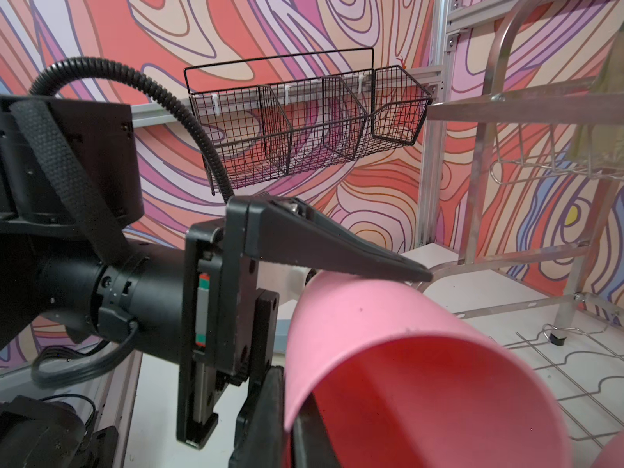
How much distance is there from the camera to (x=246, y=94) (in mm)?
435

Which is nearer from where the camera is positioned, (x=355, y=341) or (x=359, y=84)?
(x=355, y=341)

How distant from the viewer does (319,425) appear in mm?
68

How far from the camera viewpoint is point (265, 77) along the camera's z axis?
1.525 feet

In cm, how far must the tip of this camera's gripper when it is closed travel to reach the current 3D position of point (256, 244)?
4.7

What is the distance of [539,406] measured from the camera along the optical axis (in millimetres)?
82

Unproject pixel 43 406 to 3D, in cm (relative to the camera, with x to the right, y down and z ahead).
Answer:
(-24.3, 14.7, 20.9)

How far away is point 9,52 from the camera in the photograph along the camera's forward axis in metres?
0.32

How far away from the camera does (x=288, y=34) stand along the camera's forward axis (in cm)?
46.1

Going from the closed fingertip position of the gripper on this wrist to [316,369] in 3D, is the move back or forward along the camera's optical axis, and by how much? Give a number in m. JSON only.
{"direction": "back", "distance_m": 0.024}

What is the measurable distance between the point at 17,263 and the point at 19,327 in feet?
0.11

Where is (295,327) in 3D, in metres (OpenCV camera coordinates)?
(-0.008, 0.036, 0.107)

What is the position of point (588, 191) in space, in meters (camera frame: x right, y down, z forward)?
(0.441, -0.065, 0.479)

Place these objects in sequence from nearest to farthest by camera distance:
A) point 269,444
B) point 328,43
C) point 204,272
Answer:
point 269,444, point 204,272, point 328,43

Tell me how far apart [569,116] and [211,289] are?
205mm

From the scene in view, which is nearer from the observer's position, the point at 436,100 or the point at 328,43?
the point at 328,43

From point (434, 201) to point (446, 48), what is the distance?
31.8 centimetres

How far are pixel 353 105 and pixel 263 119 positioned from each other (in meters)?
0.19

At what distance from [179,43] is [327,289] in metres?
0.47

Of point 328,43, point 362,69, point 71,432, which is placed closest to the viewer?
point 71,432

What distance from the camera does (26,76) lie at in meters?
0.33

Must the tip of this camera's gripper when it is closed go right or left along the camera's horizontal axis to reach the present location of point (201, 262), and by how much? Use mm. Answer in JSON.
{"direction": "left", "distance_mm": 32}

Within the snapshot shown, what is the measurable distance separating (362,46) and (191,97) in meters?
0.35

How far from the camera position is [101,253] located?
115 millimetres

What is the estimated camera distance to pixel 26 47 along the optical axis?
0.32m

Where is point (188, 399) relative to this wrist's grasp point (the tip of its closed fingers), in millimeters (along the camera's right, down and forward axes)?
(-44, 21, 20)

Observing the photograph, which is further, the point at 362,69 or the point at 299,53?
the point at 362,69
